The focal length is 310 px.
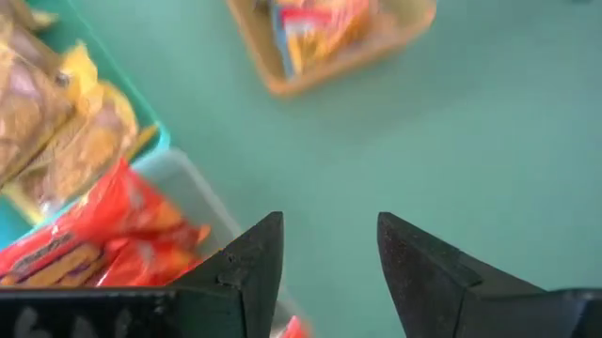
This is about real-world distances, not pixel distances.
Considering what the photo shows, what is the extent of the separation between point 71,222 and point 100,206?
0.077ft

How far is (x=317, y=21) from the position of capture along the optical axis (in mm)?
311

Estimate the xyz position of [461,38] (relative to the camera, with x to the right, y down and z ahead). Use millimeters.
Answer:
(191, -163, 366)

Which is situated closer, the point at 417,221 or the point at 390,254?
the point at 390,254

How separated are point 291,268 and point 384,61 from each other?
25.8 centimetres

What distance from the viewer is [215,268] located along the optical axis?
0.07 meters

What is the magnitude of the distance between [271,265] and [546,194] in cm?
40.9

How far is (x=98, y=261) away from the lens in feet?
0.82

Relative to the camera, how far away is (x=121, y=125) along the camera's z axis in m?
0.29

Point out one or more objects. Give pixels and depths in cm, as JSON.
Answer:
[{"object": "teal rectangular tray", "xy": [142, 105], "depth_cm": 30.2}]

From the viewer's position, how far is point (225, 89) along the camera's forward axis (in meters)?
0.34

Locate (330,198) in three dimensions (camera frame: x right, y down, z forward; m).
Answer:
(0.030, 0.029, 0.337)

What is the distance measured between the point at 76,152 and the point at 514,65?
0.49m

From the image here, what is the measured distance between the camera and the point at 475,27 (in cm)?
36.9

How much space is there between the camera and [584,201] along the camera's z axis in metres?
0.36

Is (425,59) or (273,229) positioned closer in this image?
(273,229)

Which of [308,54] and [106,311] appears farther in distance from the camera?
[308,54]

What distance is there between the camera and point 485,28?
0.37 m
